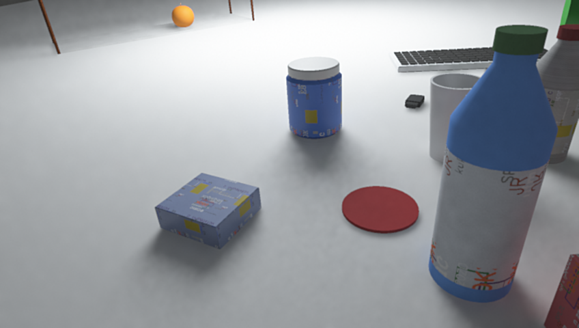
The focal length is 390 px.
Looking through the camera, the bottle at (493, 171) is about 27.0cm away.
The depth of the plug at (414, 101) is 70.0cm.
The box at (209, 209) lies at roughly 42.0cm from the camera.
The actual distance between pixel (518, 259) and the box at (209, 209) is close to 29.1cm.
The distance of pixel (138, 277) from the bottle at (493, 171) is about 32.5cm.
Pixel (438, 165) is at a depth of 52.7cm.
